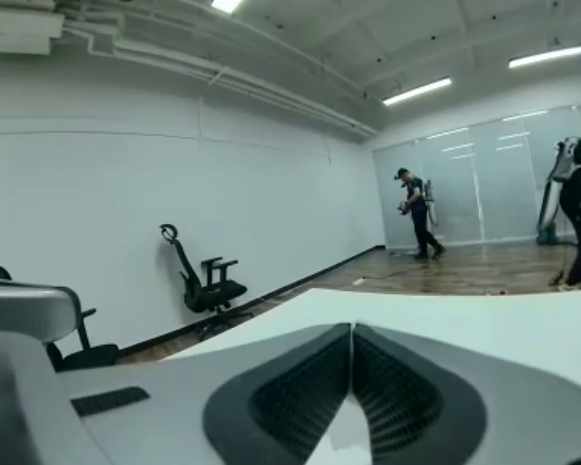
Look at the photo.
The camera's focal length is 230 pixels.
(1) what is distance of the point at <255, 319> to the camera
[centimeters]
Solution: about 67.3 centimeters
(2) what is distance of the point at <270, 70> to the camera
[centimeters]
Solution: about 297.9 centimeters
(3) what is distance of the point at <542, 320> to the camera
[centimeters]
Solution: about 25.5 centimeters
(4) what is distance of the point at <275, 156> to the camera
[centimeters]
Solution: about 328.1 centimeters
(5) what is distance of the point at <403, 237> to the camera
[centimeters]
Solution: about 439.6 centimeters
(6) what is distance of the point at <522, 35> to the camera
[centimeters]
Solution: about 166.1 centimeters
